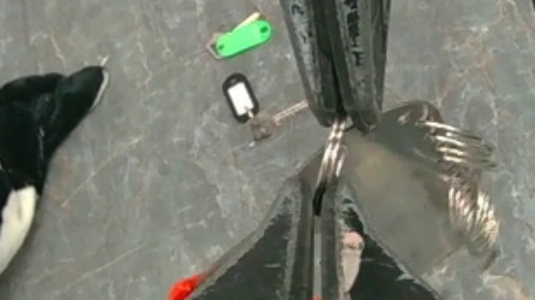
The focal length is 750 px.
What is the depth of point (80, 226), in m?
0.588
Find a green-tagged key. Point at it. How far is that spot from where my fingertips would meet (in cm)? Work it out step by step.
Where the fingertips would meet: pixel (317, 194), depth ≈ 14.9 cm
Green-tagged key: pixel (252, 33), depth ≈ 62.4 cm
Ahead = object depth - fingertip depth = 62.4 - 14.9 = 47.5 cm
Right of the fingertips ≈ -6.0 cm
Down from the fingertips ≈ -7.5 cm
Straight-line distance = sqrt(ahead^2 + right^2 + down^2) = sqrt(47.5^2 + (-6.0)^2 + (-7.5)^2) = 48.5 cm
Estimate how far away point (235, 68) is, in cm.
61.5
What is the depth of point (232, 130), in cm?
58.5
